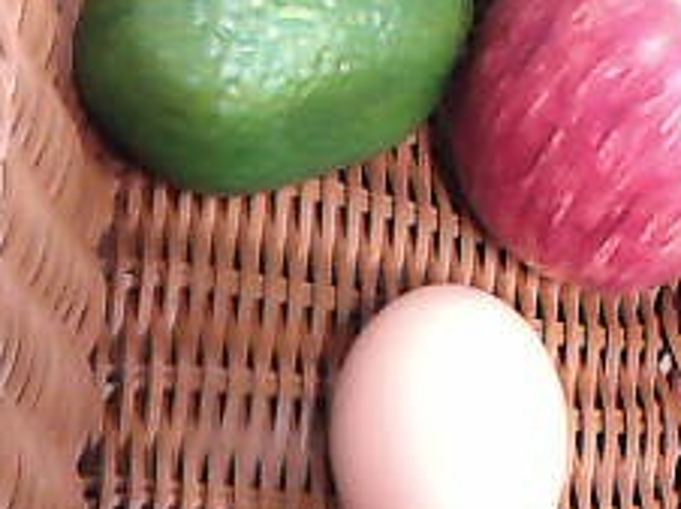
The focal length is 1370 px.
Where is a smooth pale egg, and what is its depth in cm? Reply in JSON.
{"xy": [450, 441], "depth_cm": 24.0}
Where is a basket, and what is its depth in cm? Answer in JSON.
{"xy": [16, 465], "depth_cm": 20.8}
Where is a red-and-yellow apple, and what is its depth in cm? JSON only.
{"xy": [649, 82], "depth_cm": 24.6}
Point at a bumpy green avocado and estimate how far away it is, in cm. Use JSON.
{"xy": [266, 28], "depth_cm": 23.9}
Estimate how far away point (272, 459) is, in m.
0.266
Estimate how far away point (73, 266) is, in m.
0.248
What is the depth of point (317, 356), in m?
0.279
